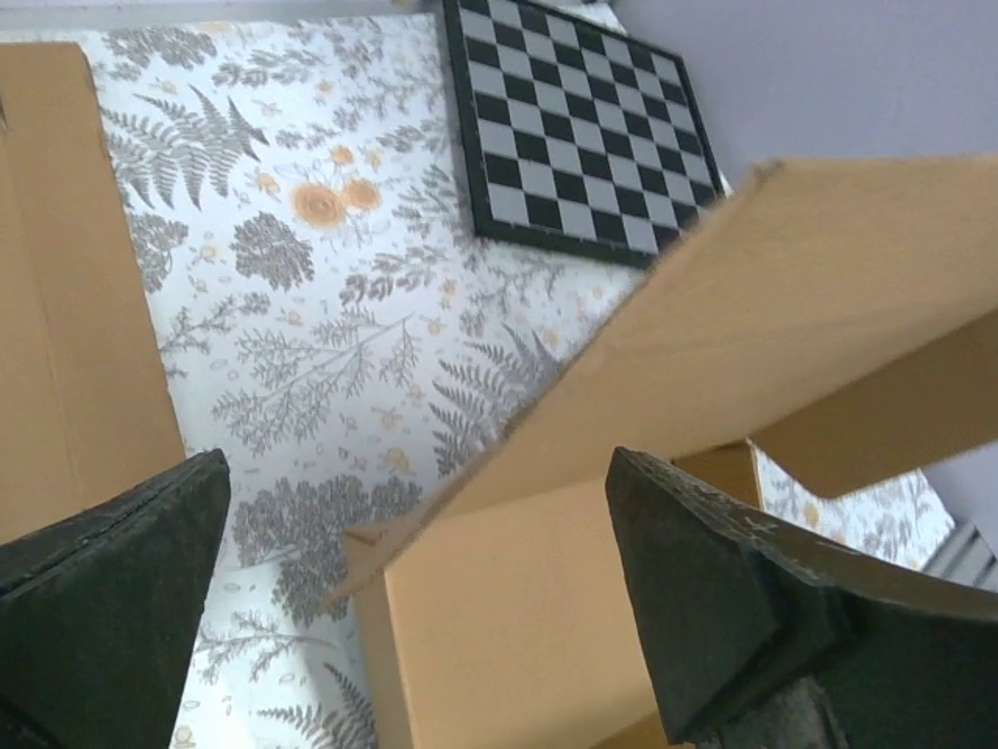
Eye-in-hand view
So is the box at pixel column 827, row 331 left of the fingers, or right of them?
right
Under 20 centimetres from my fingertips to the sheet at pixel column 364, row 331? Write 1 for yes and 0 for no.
0
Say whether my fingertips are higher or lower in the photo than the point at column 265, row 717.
higher
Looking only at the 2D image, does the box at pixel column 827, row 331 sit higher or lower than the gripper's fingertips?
higher
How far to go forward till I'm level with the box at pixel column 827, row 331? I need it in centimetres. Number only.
8.4
